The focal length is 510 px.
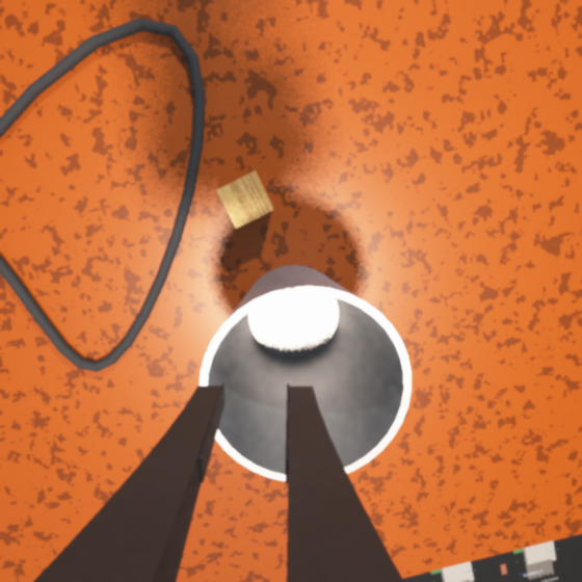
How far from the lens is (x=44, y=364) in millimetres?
315

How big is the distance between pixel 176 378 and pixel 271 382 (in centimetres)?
7.3

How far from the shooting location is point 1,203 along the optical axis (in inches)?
11.45

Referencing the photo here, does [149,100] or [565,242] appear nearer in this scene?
[149,100]

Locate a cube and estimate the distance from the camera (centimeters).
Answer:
(245, 200), 27.4 centimeters

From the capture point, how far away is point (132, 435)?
330 millimetres

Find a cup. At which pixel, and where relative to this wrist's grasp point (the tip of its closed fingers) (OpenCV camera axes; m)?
[311, 354], offset (0.022, 0.011, 0.172)

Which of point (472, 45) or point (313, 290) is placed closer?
point (313, 290)

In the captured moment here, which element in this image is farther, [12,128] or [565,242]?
[565,242]

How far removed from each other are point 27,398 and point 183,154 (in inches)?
7.17

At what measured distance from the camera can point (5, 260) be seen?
0.980 ft

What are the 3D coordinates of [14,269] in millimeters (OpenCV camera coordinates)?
(-164, -13, 300)

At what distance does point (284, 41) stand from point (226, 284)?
140 millimetres

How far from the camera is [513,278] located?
31.5 cm

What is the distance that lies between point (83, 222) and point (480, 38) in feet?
0.81

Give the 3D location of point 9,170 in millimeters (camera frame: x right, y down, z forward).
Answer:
(-159, -68, 287)

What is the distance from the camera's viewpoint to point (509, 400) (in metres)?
0.34

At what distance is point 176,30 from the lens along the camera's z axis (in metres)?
0.27

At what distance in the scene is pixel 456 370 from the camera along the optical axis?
329mm
